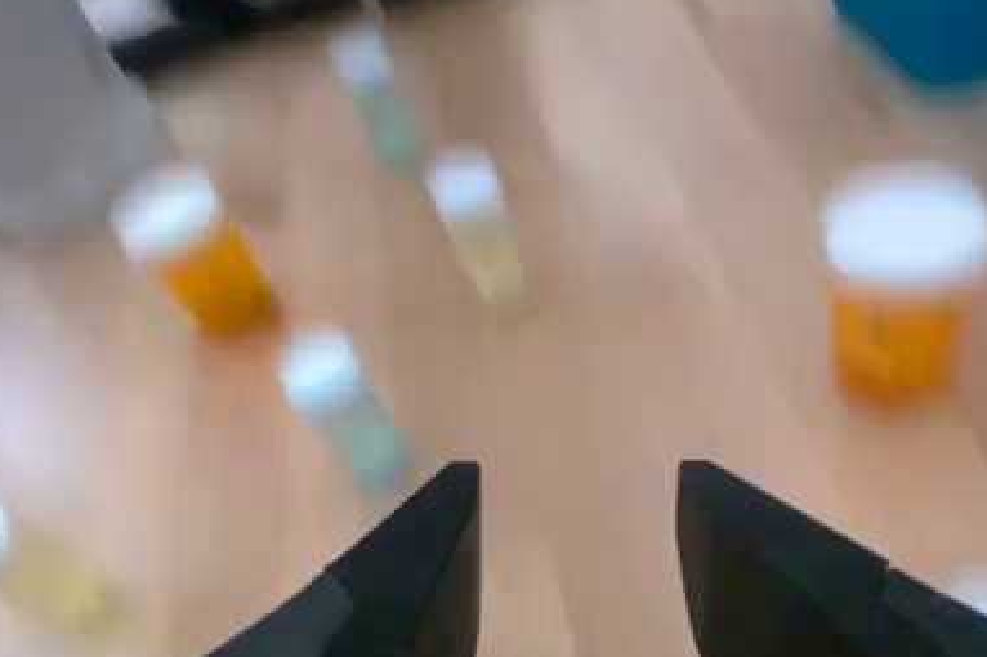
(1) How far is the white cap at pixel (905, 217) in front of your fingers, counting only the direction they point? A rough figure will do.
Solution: 15 centimeters
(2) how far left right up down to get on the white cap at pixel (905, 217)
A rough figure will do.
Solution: Right 10 centimeters / up 1 centimeter
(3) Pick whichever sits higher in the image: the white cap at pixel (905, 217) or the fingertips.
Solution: The white cap at pixel (905, 217)
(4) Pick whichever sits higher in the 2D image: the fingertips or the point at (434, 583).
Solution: The fingertips
